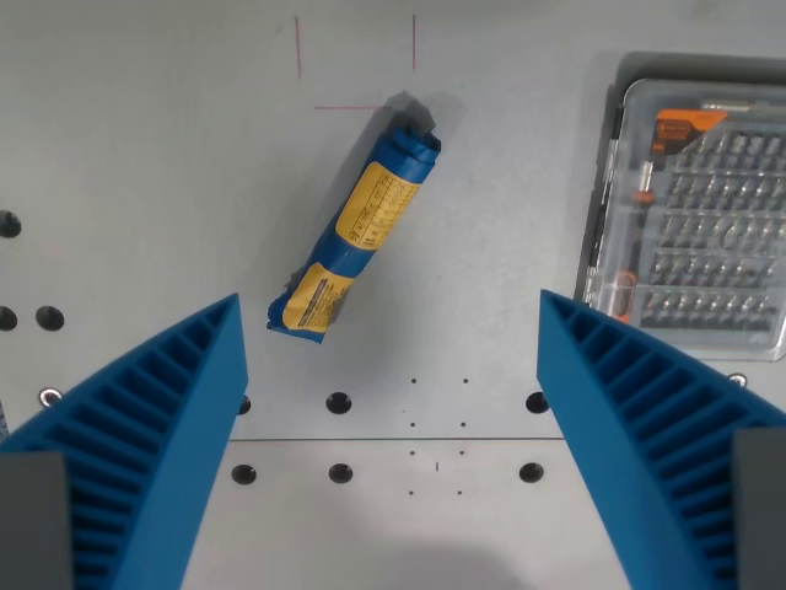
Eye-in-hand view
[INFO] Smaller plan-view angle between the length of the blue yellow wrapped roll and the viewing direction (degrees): 34
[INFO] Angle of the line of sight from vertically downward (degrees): 25
